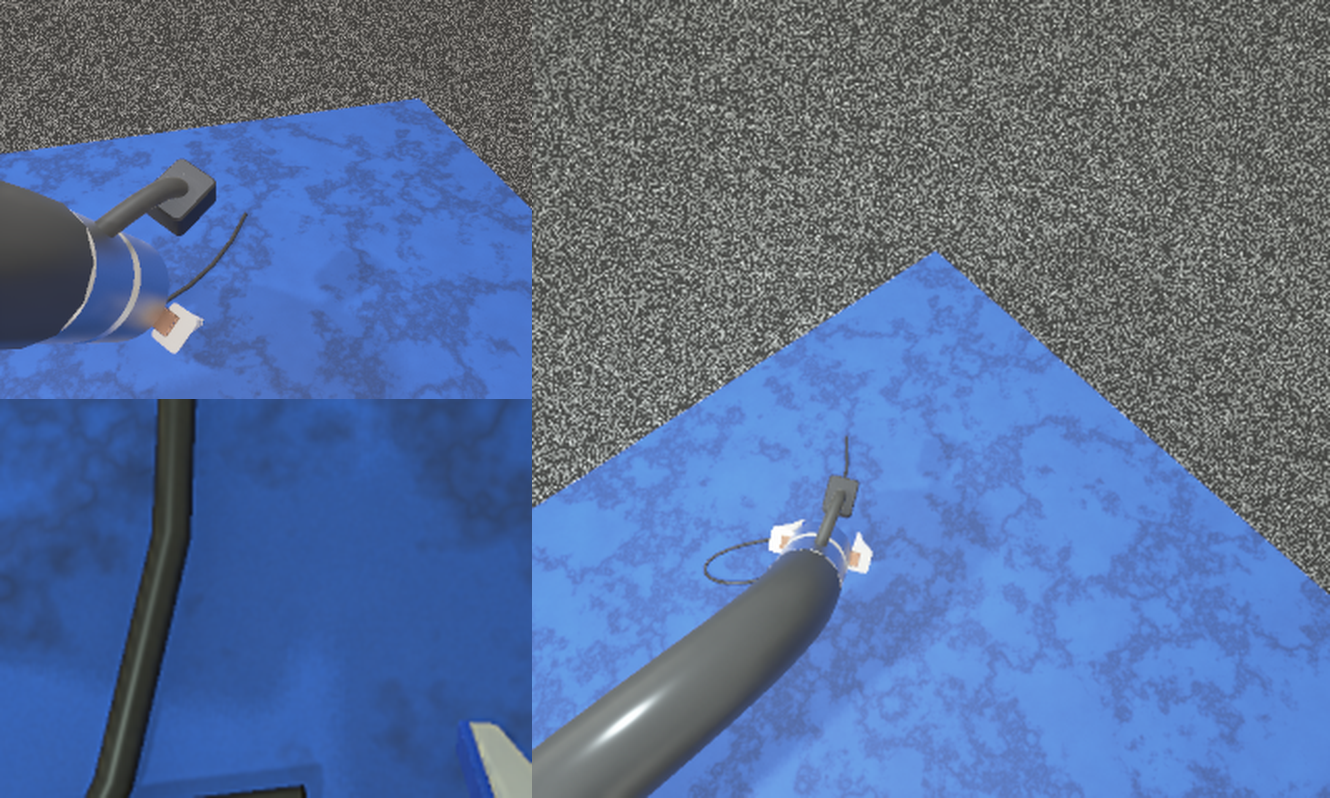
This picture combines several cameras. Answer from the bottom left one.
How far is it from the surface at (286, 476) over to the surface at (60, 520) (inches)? 1.2
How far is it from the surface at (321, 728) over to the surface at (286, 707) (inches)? 0.2
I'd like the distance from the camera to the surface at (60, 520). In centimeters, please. 16.1
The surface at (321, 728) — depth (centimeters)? 15.0
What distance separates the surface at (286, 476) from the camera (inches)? 6.2
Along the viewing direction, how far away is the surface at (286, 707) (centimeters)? 15.1
